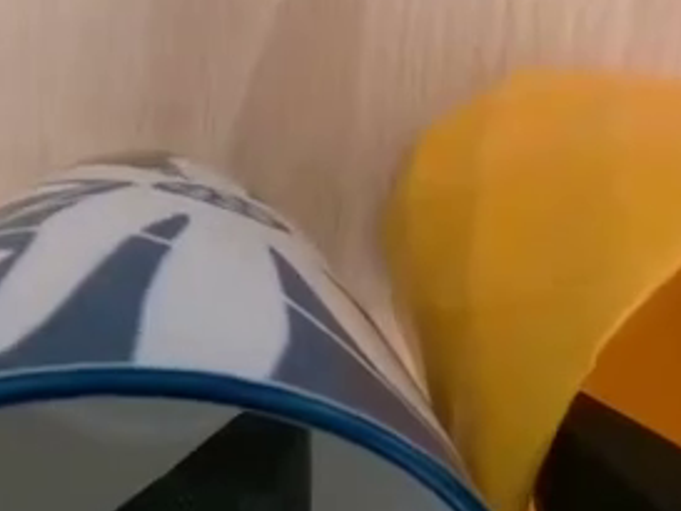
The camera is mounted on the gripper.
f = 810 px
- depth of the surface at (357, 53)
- approx. 18.8 cm
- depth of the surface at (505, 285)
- approx. 10.7 cm
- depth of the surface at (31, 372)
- approx. 7.1 cm
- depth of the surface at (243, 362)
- approx. 7.7 cm
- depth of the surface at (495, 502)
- approx. 9.3 cm
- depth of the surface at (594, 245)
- approx. 9.5 cm
